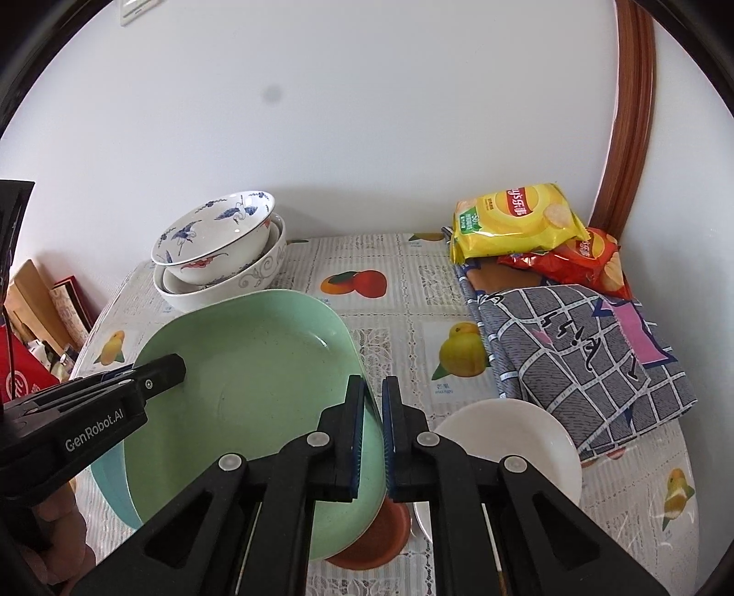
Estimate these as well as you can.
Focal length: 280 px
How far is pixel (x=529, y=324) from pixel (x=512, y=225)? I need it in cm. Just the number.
13.7
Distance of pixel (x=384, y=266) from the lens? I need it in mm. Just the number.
386
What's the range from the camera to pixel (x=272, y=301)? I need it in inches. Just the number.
6.4
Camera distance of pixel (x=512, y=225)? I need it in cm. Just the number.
31.1
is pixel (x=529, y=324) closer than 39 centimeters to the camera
Yes
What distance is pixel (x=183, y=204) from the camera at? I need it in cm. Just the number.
38.6
